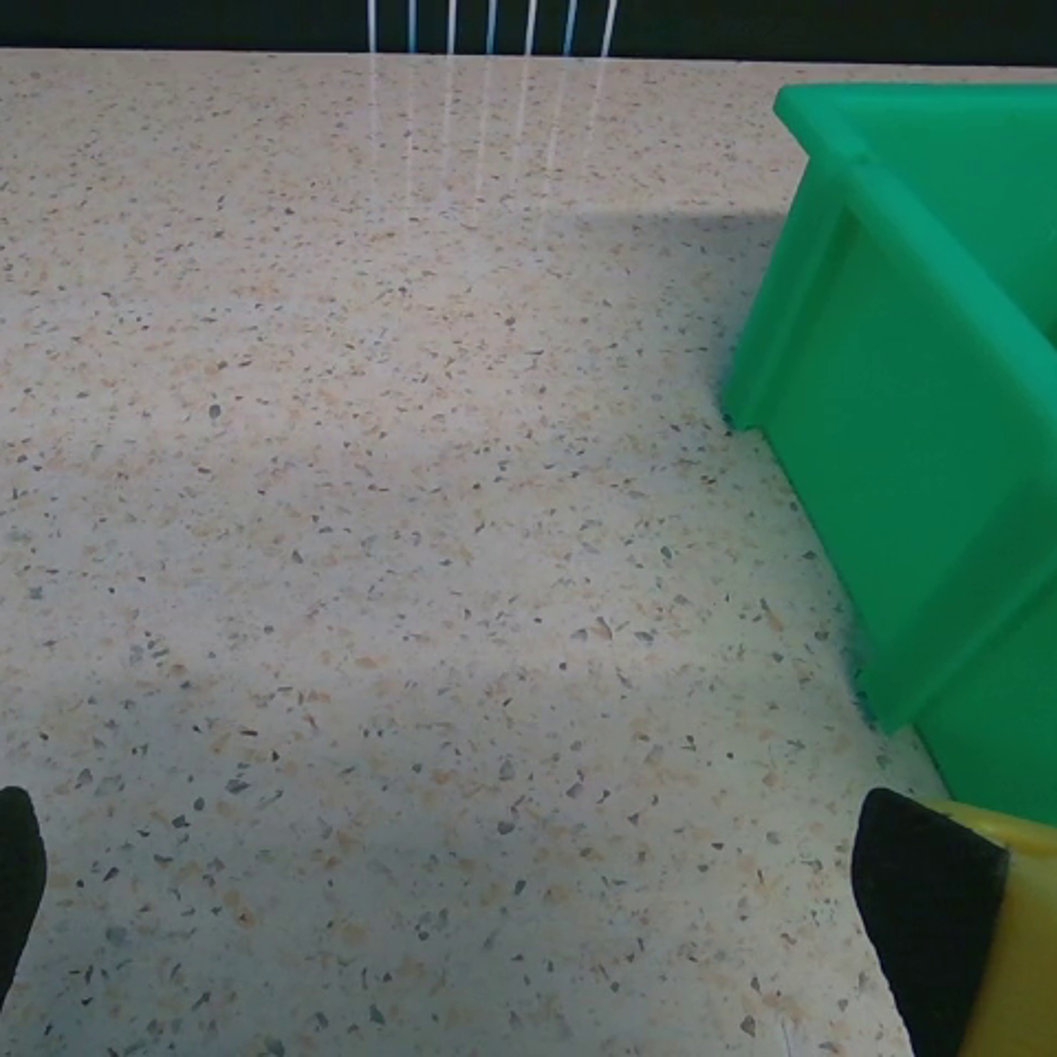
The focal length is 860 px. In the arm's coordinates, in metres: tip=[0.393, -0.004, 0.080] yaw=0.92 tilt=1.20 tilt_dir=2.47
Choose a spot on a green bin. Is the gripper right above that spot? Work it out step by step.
Green bin: at (930, 439)
Where the gripper would land: (426, 1002)
Error right in the image ≈ 0.095 m
Error up in the image ≈ 0.088 m
Image right, in the arm's axes = (cos(yaw), sin(yaw)) = (cos(0.92), sin(0.92)) = (0.606, 0.796)
Image up, in the arm's axes = (-sin(yaw), cos(yaw)) = (-0.796, 0.606)
Move = error right · image right + error up · image up = 0.095 · (0.606, 0.796) + 0.088 · (-0.796, 0.606) = (-0.012, 0.129) m
New position = tip + move = (0.393, -0.004) + (-0.012, 0.129) = (0.381, 0.125) m
Length of the move = √((-0.012)² + 0.129²) = 0.130 m
Lined up (within 0.02 m)? 0.130 ≥ 0.02, so no
